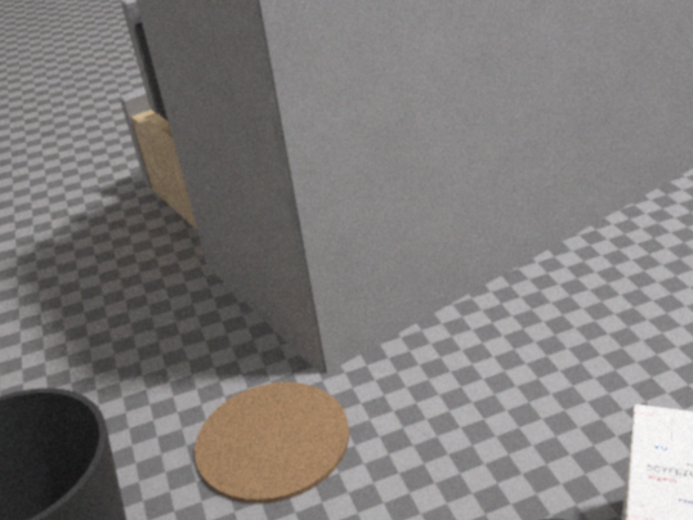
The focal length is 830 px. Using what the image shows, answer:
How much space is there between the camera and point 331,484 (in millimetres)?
465

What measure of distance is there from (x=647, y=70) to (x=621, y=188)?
0.094 m

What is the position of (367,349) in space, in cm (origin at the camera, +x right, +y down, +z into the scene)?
(1.4, 5.9, 55.2)

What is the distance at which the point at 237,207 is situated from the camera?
1.770 ft

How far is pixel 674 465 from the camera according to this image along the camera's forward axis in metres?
0.359

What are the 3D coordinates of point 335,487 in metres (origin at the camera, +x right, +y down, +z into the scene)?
(-0.006, 0.126, 0.463)

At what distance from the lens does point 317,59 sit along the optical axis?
0.433m

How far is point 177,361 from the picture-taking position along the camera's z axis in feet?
1.861

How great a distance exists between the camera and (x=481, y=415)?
1.617 ft

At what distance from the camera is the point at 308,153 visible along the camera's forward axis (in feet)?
1.495

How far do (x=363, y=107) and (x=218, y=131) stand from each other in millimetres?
100

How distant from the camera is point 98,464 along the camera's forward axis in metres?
0.357
